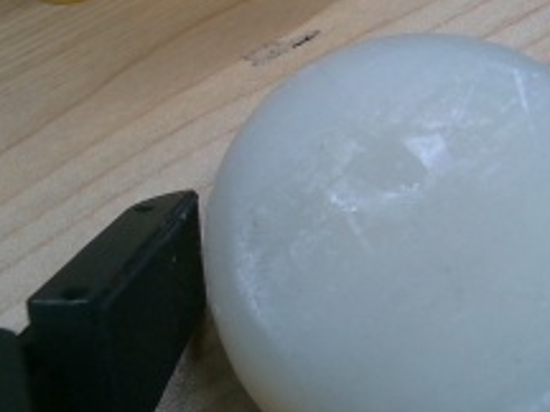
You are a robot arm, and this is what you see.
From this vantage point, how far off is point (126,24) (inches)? 5.4in
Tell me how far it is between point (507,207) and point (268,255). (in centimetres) 3.1cm
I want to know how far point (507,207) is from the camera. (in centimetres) 6.7cm
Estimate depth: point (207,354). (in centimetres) 9.9cm
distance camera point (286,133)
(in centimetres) 7.6cm
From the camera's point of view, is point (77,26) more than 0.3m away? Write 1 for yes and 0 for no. 0
